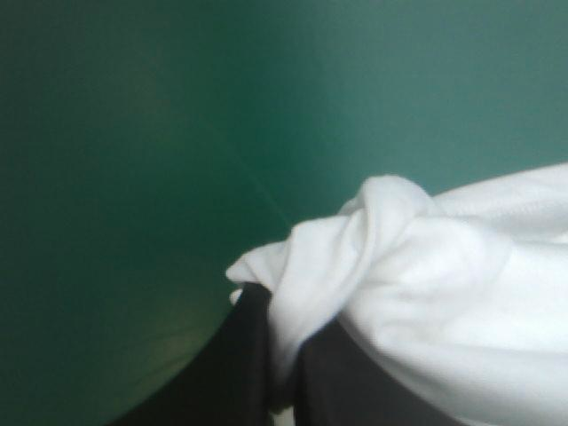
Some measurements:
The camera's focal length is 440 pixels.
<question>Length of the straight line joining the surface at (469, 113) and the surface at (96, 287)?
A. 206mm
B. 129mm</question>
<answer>A</answer>
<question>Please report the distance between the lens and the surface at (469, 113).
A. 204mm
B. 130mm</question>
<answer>A</answer>
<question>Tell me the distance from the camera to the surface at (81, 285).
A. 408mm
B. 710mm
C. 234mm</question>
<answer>C</answer>
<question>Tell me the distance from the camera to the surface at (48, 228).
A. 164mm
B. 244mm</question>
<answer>B</answer>
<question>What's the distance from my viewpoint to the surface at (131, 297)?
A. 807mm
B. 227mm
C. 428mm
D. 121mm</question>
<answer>B</answer>
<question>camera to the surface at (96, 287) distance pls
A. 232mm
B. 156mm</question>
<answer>A</answer>
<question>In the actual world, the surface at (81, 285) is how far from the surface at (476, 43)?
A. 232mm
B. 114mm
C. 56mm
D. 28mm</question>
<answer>A</answer>
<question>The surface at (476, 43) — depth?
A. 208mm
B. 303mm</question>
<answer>A</answer>
